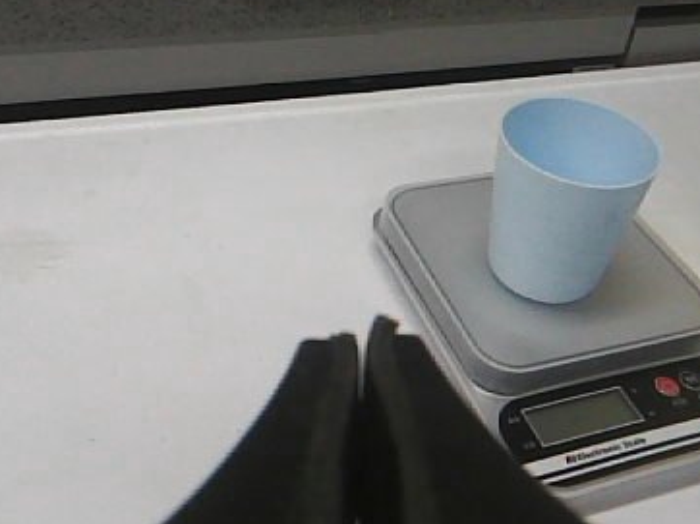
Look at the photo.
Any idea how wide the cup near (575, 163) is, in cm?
6.6cm wide.

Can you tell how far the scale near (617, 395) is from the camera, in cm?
I'd say 44.9cm.

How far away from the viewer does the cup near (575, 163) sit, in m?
0.477m or so.

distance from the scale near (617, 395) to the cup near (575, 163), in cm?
About 11.4cm, straight-line.

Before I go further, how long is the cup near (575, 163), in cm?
10.0cm or so.

